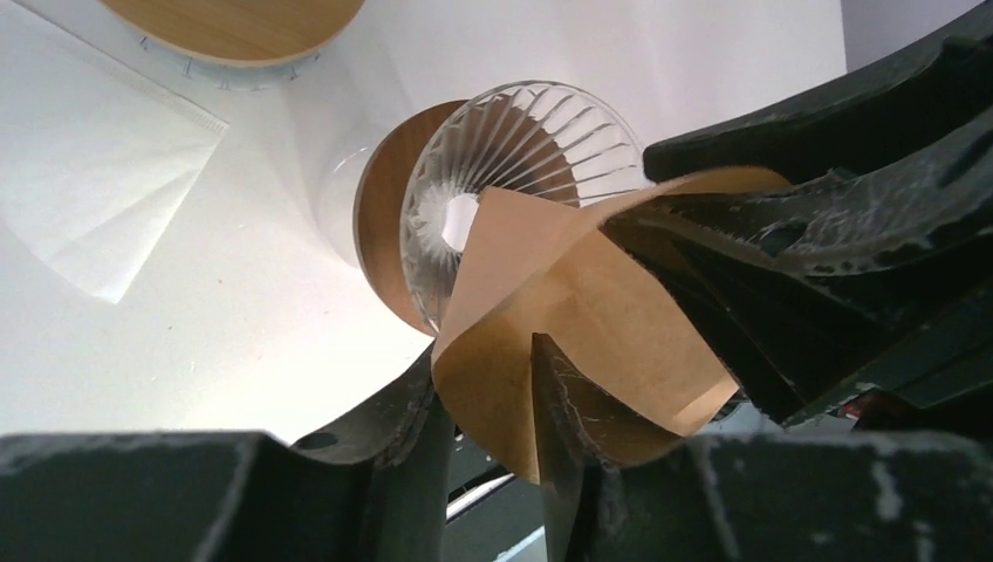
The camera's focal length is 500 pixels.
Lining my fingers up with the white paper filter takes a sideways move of 0.20 m to the left.
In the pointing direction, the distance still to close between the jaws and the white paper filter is 0.14 m.
